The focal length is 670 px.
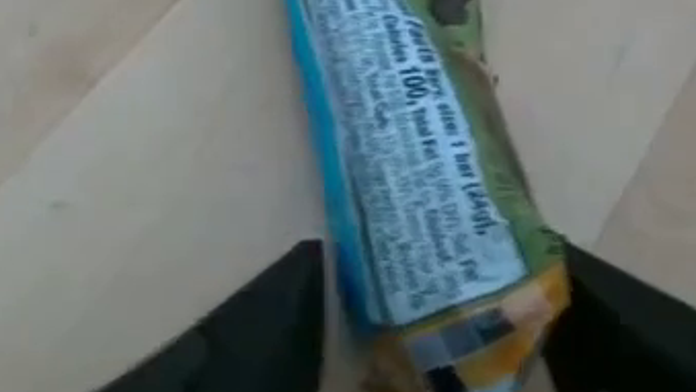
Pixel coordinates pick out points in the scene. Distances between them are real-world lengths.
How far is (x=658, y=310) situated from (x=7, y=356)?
0.102 metres

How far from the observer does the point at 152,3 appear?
138mm

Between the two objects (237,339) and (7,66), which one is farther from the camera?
(7,66)

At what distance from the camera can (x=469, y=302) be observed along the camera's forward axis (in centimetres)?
8.4

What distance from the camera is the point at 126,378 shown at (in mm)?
66

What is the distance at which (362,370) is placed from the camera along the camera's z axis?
9.5 centimetres

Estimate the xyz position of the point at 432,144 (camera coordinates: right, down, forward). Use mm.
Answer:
(12, -7, 94)

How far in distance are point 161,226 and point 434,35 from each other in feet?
0.197

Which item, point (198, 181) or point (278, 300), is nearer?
point (278, 300)

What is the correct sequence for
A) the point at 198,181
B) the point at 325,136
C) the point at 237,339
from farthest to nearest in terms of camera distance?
the point at 198,181 > the point at 325,136 > the point at 237,339

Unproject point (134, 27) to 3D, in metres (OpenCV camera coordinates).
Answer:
(-0.044, -0.035, 0.136)

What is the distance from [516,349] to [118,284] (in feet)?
0.234

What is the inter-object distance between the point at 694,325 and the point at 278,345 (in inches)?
1.82

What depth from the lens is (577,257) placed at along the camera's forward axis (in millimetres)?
97

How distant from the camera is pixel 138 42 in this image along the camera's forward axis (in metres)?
0.135

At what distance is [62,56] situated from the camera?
0.437 ft

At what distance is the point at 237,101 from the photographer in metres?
0.132

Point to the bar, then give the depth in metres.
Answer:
[397, 93], 0.099 metres
